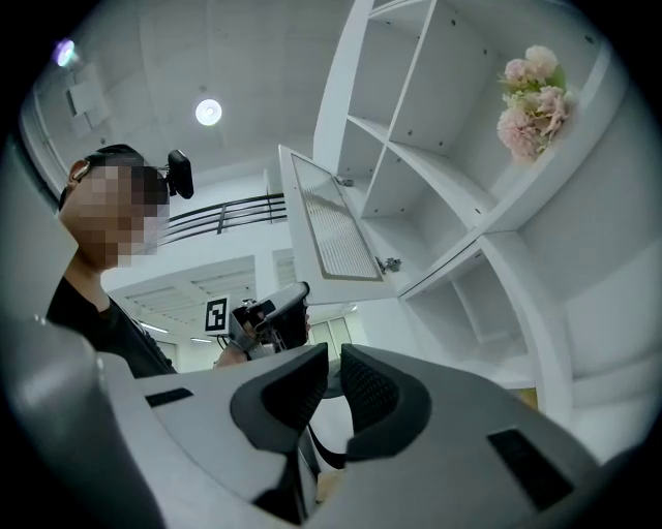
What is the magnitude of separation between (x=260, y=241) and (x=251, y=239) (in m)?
0.130

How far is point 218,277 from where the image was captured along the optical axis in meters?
2.509

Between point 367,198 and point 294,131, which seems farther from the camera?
point 294,131

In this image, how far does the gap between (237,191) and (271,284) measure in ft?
9.554

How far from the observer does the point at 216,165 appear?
2942mm

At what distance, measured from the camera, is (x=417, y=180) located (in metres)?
0.475

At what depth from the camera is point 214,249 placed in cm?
180.0

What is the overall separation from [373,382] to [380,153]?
2.900ft

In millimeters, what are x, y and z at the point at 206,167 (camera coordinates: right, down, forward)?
(-3166, -2432, 2868)

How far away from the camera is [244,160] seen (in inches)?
122.88

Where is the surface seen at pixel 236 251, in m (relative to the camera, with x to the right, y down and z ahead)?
(-1.254, -0.174, 1.825)

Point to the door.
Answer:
(331,221)

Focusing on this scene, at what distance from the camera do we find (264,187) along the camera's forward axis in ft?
10.863

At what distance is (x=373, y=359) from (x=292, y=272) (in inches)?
112.42

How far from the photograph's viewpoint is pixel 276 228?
6.757 feet

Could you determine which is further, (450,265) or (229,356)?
(450,265)

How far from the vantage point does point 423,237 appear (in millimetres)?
577

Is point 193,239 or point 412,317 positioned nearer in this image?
point 412,317
